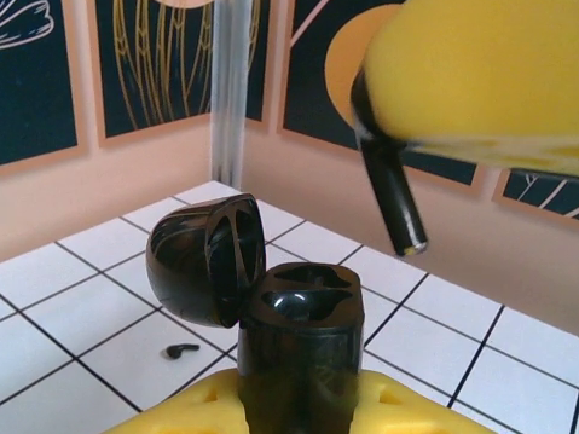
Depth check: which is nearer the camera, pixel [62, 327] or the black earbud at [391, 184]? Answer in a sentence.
For pixel [62, 327] versus the black earbud at [391, 184], closer to the camera is the black earbud at [391, 184].

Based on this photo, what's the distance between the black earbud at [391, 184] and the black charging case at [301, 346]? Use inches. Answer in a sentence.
The vector from the black earbud at [391, 184] to the black charging case at [301, 346] has a length of 1.1 inches.

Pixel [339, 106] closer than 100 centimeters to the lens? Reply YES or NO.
YES

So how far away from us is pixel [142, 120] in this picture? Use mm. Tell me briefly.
Looking through the camera, pixel [142, 120] is about 688 millimeters away.

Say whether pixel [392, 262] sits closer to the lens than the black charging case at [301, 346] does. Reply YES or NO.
NO

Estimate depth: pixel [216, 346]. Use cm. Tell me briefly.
Along the camera's viewing axis, pixel [216, 346] is 47.9 centimeters out.

